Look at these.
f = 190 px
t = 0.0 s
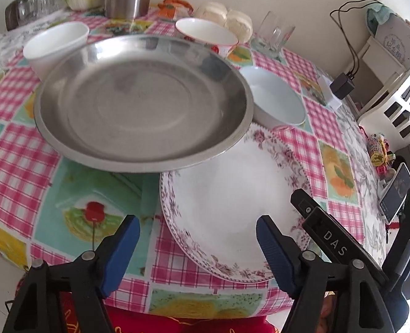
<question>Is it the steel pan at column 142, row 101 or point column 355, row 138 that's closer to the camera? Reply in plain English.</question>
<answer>The steel pan at column 142, row 101 is in front.</answer>
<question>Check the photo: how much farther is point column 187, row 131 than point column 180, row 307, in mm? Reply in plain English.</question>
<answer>Point column 187, row 131 sits 51 mm further back.</answer>
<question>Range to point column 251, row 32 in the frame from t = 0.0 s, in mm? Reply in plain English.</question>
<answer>Roughly 356 mm from the viewpoint.</answer>
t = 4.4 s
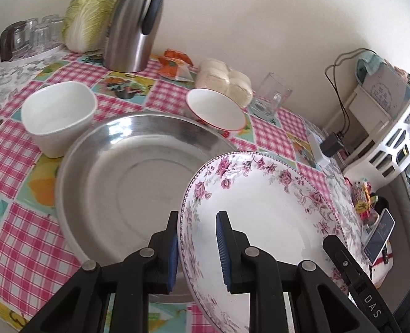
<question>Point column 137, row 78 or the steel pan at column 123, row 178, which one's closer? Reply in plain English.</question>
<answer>Looks like the steel pan at column 123, row 178.</answer>
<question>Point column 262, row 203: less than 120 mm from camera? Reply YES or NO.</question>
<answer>NO</answer>
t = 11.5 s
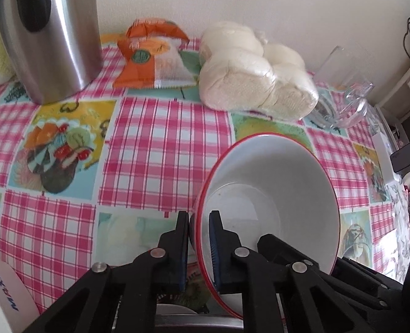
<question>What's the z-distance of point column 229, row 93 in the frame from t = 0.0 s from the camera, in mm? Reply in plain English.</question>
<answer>That's 210 mm.</answer>
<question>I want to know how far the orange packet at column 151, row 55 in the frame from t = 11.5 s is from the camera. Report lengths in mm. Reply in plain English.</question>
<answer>Estimated at 172 mm.</answer>
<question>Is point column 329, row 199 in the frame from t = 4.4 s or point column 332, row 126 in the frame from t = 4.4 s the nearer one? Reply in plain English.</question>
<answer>point column 329, row 199 in the frame from t = 4.4 s</answer>
